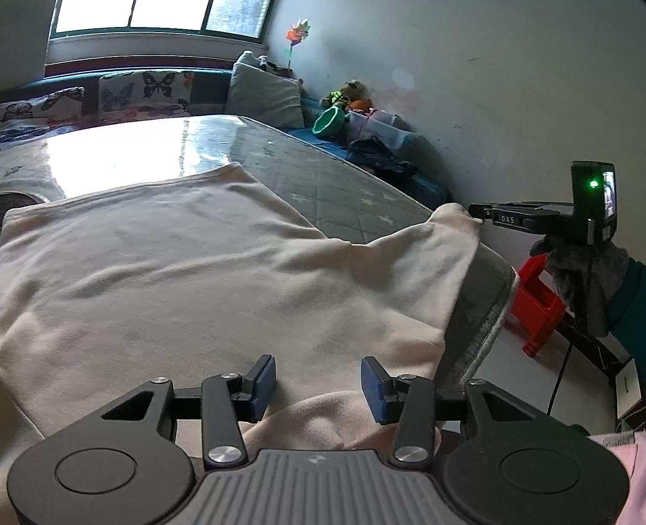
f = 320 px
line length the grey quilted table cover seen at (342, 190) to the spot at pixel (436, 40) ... 7 feet
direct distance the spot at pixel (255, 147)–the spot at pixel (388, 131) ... 5 feet
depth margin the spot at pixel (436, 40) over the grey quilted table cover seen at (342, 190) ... 4 feet
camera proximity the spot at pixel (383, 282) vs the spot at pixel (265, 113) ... the spot at pixel (383, 282)
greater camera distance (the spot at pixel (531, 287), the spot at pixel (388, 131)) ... the spot at pixel (388, 131)
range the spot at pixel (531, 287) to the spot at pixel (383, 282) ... 5 feet
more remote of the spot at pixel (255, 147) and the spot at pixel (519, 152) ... the spot at pixel (519, 152)
